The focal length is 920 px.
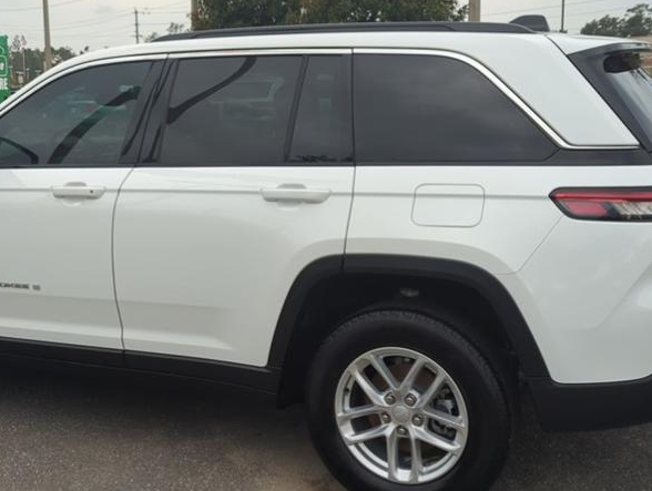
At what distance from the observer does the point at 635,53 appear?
148 inches

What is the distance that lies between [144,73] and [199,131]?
1.42 feet

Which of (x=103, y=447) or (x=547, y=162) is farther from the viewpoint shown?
(x=103, y=447)

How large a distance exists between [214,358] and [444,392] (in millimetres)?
974

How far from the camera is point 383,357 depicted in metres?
3.55

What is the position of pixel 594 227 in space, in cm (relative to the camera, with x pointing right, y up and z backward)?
(92, 6, -324)

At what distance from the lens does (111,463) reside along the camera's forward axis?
13.2 feet

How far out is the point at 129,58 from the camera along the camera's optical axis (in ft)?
13.6

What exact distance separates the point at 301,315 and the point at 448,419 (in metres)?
0.70

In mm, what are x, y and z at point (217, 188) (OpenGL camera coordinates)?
(-444, 232, -3758)

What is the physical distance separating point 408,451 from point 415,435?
15cm

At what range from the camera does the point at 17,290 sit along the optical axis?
4.19 metres

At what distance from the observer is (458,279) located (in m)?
3.37

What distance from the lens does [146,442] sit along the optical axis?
426cm

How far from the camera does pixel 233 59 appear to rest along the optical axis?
395 cm

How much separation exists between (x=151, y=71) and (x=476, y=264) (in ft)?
5.71

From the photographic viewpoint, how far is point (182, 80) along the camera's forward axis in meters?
4.03

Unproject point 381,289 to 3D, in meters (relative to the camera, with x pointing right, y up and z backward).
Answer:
(0.22, -0.17, -3.67)

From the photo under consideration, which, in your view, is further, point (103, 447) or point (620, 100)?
point (103, 447)

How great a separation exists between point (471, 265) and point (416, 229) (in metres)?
0.24

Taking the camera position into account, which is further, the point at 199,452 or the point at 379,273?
the point at 199,452
